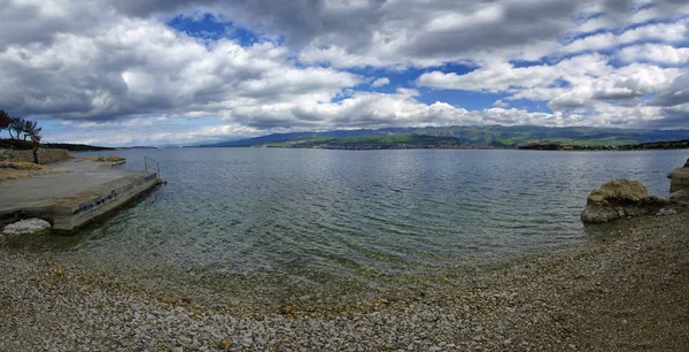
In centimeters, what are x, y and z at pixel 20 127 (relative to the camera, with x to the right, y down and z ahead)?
(-7027, -1057, 7475)

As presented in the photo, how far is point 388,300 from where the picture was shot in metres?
13.4

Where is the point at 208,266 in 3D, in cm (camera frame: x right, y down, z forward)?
(-697, 462, 1767)

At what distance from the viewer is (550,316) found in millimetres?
10852

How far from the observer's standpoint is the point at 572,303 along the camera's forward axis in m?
11.8

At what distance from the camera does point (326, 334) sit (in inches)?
407

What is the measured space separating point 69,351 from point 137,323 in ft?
6.43

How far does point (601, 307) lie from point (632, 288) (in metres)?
2.18

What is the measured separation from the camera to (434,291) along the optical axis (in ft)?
46.8

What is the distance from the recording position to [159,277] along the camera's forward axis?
52.1ft

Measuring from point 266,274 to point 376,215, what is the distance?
15.5 m

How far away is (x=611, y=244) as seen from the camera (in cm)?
1972

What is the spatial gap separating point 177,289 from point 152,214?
20176mm

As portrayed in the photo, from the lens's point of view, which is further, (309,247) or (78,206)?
(78,206)

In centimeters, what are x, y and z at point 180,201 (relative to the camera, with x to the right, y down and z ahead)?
(-1861, 294, 3925)

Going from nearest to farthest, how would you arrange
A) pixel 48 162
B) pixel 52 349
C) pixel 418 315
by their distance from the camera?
pixel 52 349 → pixel 418 315 → pixel 48 162

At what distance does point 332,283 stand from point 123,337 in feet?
26.6

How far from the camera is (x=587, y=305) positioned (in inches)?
452

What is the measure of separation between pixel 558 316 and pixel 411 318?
4.53 meters

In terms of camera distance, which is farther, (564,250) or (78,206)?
(78,206)

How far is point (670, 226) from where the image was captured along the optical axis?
855 inches

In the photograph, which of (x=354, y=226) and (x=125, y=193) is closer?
(x=354, y=226)

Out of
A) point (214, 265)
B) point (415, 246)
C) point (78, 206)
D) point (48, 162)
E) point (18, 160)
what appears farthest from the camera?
point (48, 162)
